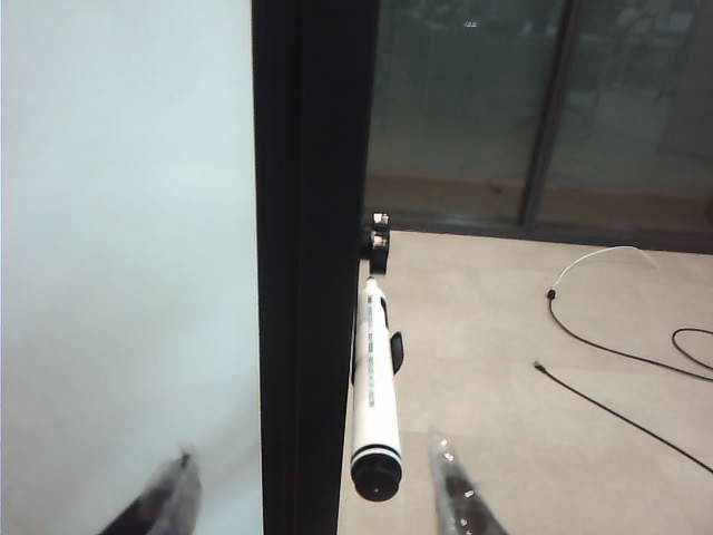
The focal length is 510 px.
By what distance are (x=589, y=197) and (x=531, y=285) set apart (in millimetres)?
555

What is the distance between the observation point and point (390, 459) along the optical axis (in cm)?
14.7

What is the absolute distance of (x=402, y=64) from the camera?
1.96 metres

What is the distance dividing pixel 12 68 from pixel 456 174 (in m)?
2.11

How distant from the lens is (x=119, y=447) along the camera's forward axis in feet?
0.73

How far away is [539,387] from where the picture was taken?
1.44 m

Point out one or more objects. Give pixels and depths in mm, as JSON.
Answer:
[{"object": "pen", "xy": [375, 385], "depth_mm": 175}]

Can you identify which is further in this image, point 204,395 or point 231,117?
point 204,395

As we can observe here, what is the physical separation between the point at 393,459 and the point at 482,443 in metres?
1.19

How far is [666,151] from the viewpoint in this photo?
2.09 m

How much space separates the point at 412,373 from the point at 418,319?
283mm

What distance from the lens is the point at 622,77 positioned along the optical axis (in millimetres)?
1961

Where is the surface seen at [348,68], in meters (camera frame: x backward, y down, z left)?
(-0.137, -0.053, 0.004)

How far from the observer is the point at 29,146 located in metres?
0.16

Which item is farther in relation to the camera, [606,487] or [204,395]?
[606,487]

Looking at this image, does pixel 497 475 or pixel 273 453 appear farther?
pixel 497 475

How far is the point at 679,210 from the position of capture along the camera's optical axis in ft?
7.27

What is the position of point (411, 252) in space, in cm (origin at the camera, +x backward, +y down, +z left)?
(-213.2, -5.7, -20.6)
